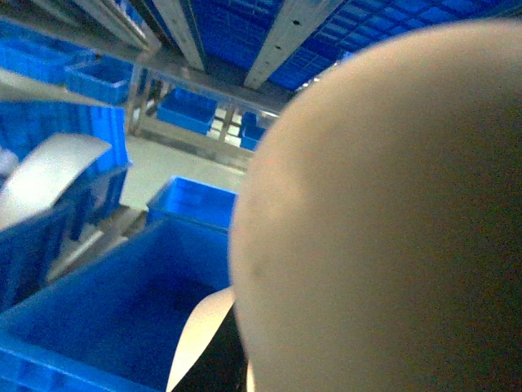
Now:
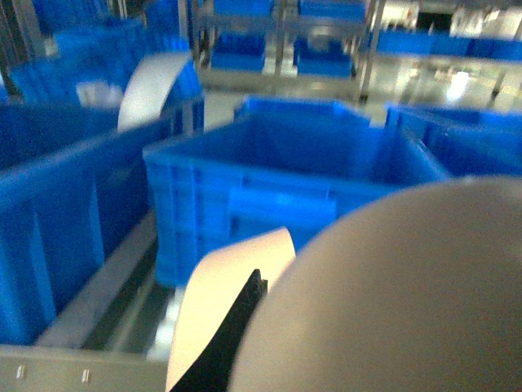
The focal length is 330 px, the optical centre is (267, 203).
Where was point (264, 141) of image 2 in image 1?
[175, 248]
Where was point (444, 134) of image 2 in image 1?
hidden
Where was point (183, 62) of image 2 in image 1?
[99, 152]
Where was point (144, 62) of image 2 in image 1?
[54, 139]
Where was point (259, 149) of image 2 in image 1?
[168, 255]
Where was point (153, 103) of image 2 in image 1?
[49, 191]
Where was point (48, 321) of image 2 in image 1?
out of view
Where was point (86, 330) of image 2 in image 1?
out of view
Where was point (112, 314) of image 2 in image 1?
out of view
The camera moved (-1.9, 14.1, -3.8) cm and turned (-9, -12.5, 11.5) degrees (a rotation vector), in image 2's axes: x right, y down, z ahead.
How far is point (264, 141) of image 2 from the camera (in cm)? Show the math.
In image 1: (175, 248)
Lens distortion: small
Corrected for the turn = (175, 248) rotated by (9, 12.5, -11.5) degrees = (255, 205)
Disparity in y = 205 - 141 = 64 px
Pixels from centre = 205 - 203 = 2 px
Depth = (focal length * move down - pixels from centre * move ahead) / disparity = (330 * 14.1 - 2 * (-3.8)) / 64 = (4653 - (-7.6)) / 64 = 4660.6 / 64 = 72.8 cm
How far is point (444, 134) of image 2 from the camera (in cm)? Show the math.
In image 1: hidden, so can't triangulate
Depth by eye ~ 64.4 cm
